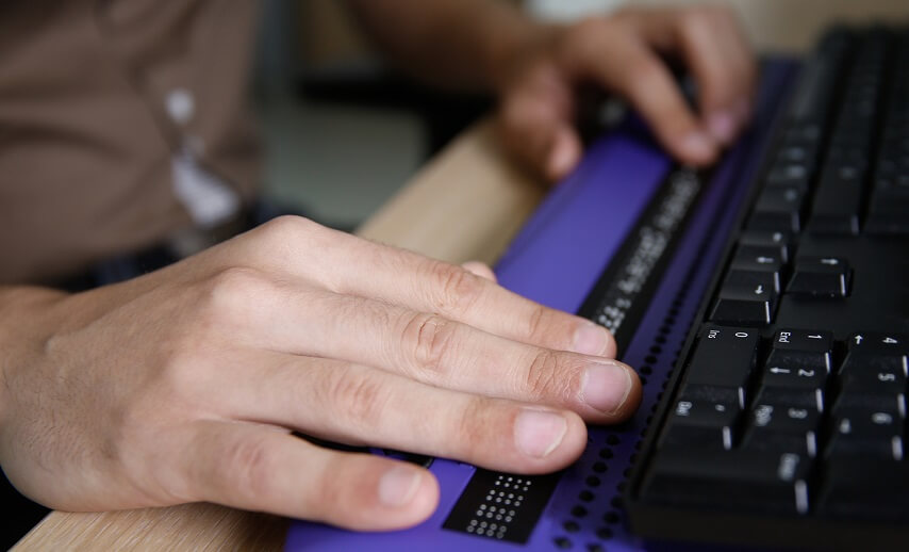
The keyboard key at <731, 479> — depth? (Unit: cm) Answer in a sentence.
The camera depth at the keyboard key at <731, 479> is 27 cm.
